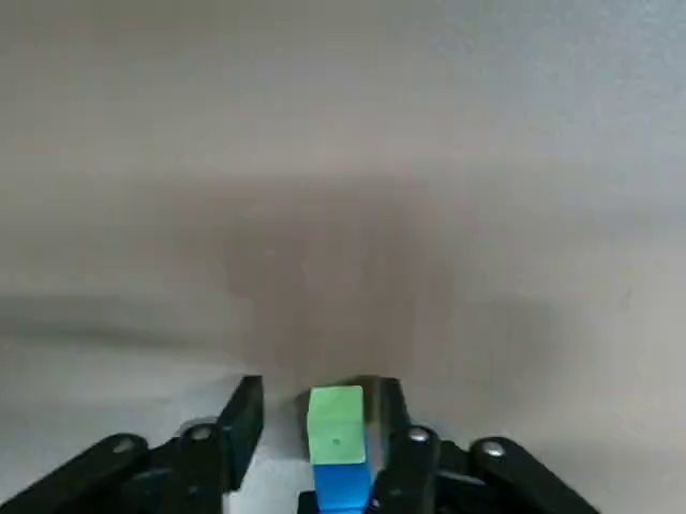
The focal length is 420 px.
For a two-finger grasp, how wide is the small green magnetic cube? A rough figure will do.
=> That'd be about 2 centimetres.
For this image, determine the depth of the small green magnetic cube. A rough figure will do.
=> The small green magnetic cube sits about 14 centimetres away.
